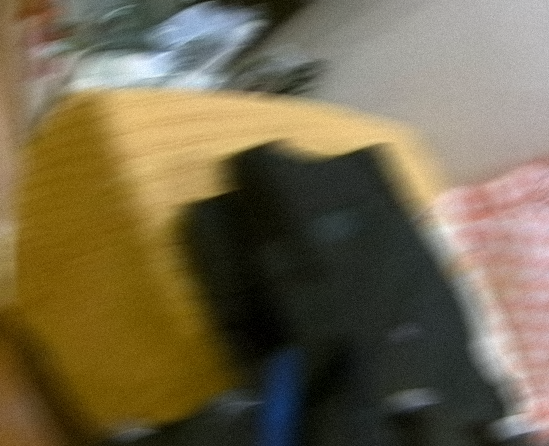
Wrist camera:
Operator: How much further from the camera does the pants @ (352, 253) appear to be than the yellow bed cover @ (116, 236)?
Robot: 2.5 cm
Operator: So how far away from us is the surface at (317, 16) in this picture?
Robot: 67.2 cm
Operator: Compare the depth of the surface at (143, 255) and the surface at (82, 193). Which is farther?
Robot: the surface at (82, 193)
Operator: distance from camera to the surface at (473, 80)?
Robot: 53.1 cm
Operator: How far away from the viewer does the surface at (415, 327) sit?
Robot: 18.0 cm
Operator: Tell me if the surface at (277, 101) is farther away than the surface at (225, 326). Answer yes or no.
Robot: yes
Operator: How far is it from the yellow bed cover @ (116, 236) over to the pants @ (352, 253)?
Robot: 10.9 cm
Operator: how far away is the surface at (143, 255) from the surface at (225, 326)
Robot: 4.2 cm
